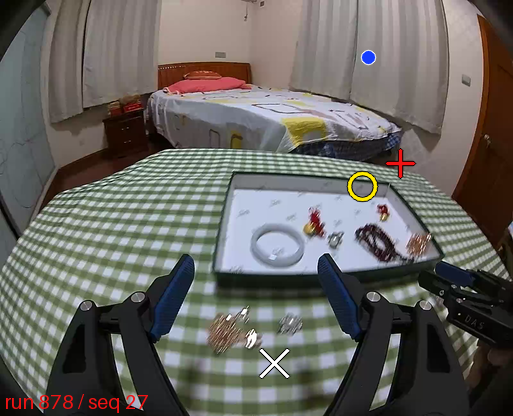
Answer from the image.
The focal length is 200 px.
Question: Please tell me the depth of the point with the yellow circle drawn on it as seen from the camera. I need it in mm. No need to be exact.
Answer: Approx. 359 millimeters.

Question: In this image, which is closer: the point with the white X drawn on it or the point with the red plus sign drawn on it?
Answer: The point with the white X drawn on it.

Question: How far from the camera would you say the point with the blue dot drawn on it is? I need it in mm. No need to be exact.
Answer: Approx. 1173 millimeters.

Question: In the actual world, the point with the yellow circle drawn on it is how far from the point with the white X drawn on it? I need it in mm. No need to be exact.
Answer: Approx. 350 millimeters.

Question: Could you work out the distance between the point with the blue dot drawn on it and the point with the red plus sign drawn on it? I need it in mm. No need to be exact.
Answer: Approx. 1035 millimeters.

